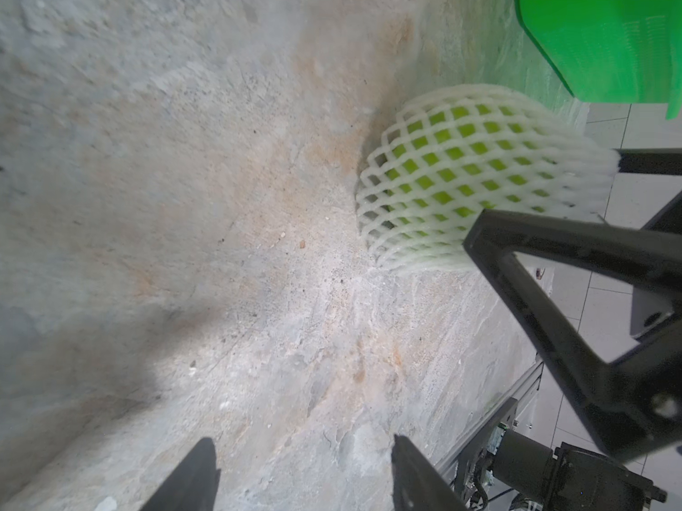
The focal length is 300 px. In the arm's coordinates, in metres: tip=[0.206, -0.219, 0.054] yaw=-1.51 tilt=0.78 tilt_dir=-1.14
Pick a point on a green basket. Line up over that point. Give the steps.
Green basket: pixel (618, 36)
Where the gripper would land: (238, 388)
Error right in the picture ~ 0.281 m
Error up in the picture ~ 0.179 m
Picture right, in the arm's axes = (cos(yaw), sin(yaw)) = (cos(-1.51), sin(-1.51)) = (0.061, -0.998)
Picture up, in the arm's axes = (-sin(yaw), cos(yaw)) = (0.998, 0.061)
Move = error right * picture right + error up * picture up = 0.281 * (0.061, -0.998) + 0.179 * (0.998, 0.061) = (0.196, -0.270) m
Goal = tip + move = (0.206, -0.219) + (0.196, -0.270) = (0.402, -0.489) m
Length of the move = sqrt(0.196**2 + (-0.270)**2) = 0.334 m
Lined up to begin with (within 0.02 m)? 0.334 >= 0.02, so no
